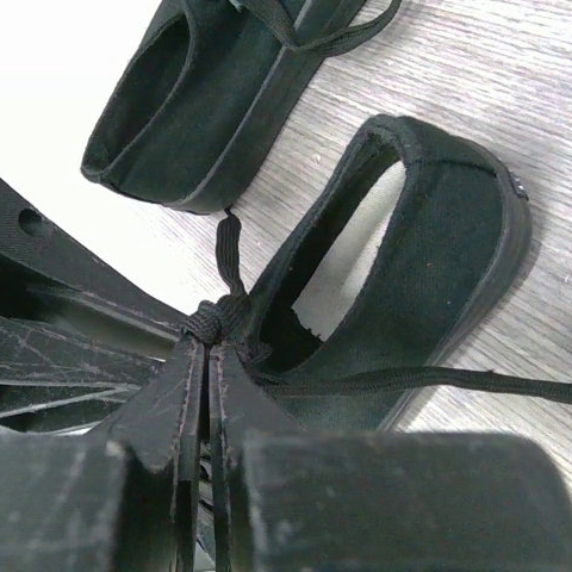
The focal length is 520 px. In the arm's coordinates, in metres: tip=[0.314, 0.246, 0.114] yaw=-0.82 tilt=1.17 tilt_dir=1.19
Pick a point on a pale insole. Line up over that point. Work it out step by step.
Pale insole: pixel (321, 306)
Going straight down, the gripper lands at: (377, 344)
Error right in the image ≈ -0.017 m
Error up in the image ≈ 0.016 m
Image right, in the arm's axes = (cos(yaw), sin(yaw)) = (cos(-0.82), sin(-0.82)) = (0.682, -0.731)
Image up, in the arm's axes = (-sin(yaw), cos(yaw)) = (0.731, 0.682)
Move = error right * image right + error up * image up = -0.017 * (0.682, -0.731) + 0.016 * (0.731, 0.682) = (0.000, 0.023) m
Target = tip + move = (0.314, 0.246) + (0.000, 0.023) = (0.314, 0.269) m
Length of the move = sqrt(0.000^2 + 0.023^2) = 0.023 m
Already lined up (within 0.02 m)? 0.023 >= 0.02, so no
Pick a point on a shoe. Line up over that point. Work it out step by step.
Shoe: pixel (223, 66)
Going straight down, the gripper lands at: (377, 344)
Error right in the image ≈ -0.047 m
Error up in the image ≈ 0.124 m
Image right, in the arm's axes = (cos(yaw), sin(yaw)) = (cos(-0.82), sin(-0.82)) = (0.682, -0.731)
Image up, in the arm's axes = (-sin(yaw), cos(yaw)) = (0.731, 0.682)
Move = error right * image right + error up * image up = -0.047 * (0.682, -0.731) + 0.124 * (0.731, 0.682) = (0.059, 0.119) m
Target = tip + move = (0.314, 0.246) + (0.059, 0.119) = (0.373, 0.365) m
Length of the move = sqrt(0.059^2 + 0.119^2) = 0.133 m
Already lined up (within 0.02 m)? 0.133 >= 0.02, so no
